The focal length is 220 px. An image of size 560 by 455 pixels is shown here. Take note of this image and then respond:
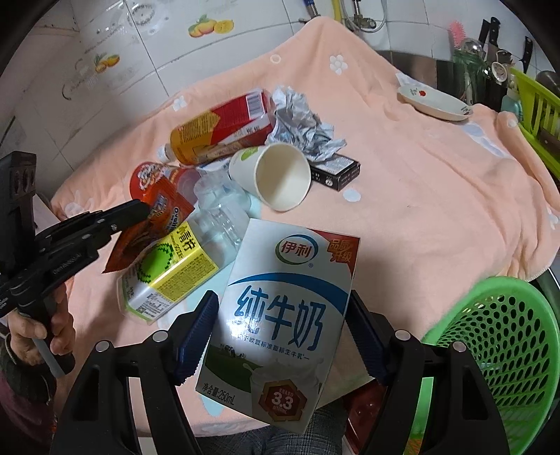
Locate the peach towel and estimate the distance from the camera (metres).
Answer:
(420, 182), 0.205 metres

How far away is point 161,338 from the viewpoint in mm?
70

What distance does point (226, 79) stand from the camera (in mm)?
365

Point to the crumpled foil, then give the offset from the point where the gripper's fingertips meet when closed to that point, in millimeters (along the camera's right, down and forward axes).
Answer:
[305, 130], offset (25, -146, 68)

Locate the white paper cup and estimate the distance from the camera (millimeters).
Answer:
(277, 175), 226 millimeters

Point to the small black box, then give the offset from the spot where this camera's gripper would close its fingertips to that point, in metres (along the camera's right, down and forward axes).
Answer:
(336, 172), offset (0.062, -0.110, 0.095)

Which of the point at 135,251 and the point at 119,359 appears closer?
the point at 119,359

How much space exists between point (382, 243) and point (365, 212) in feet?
0.13

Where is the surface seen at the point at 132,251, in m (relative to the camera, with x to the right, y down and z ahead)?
(-0.149, 0.014, 0.182)

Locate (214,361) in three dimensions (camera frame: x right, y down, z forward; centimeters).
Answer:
(-3.3, 6.2, 9.2)

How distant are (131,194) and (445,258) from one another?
410mm

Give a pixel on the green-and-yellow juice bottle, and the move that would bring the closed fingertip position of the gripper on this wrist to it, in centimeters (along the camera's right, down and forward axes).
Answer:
[168, 270], offset (-10.0, -0.8, 4.3)

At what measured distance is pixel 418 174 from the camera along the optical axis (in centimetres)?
21.2

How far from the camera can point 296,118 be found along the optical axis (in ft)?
0.59

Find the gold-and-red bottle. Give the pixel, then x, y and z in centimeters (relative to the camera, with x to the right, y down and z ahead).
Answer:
(221, 130), at (-6.8, -12.6, 22.2)

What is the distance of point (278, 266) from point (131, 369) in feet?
0.28

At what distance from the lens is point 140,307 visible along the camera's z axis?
0.550 ft

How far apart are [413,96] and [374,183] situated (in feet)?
1.19

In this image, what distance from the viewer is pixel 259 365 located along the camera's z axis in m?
0.09

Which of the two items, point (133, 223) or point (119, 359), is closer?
point (119, 359)

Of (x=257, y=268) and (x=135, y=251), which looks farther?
(x=135, y=251)

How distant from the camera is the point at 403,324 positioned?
0.443 ft

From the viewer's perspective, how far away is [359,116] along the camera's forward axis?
13.05 inches
